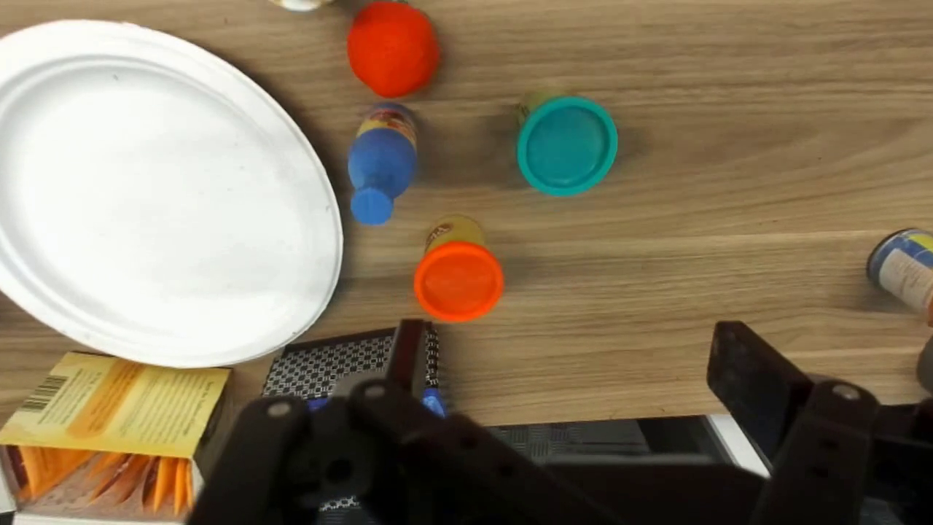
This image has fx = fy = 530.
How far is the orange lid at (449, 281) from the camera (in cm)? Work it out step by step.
True size ≈ 5.0 cm
Edge pixels: (415, 281), (503, 281)
Size in pixels = 503 − 415 = 88 px
Depth = focal length × true size / size in pixels = 530 × 5.0 / 88 = 30.1 cm
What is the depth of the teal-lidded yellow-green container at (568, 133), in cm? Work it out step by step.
True size ≈ 5.1 cm
Edge pixels: (565, 196), (569, 94)
Size in pixels = √((569 − 565)² + (196 − 94)²) = 102 px
Depth = focal length × true size / size in pixels = 530 × 5.1 / 102 = 26.5 cm
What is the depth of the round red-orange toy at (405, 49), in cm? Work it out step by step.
True size ≈ 4.4 cm
Edge pixels: (348, 49), (439, 49)
Size in pixels = 439 − 348 = 91 px
Depth = focal length × true size / size in pixels = 530 × 4.4 / 91 = 25.6 cm
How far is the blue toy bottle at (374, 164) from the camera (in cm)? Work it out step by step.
True size ≈ 3.2 cm
Edge pixels: (348, 164), (416, 164)
Size in pixels = 416 − 348 = 68 px
Depth = focal length × true size / size in pixels = 530 × 3.2 / 68 = 24.9 cm
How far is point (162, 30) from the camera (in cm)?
27.8
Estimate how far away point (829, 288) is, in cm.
39.1
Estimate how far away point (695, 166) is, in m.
0.336
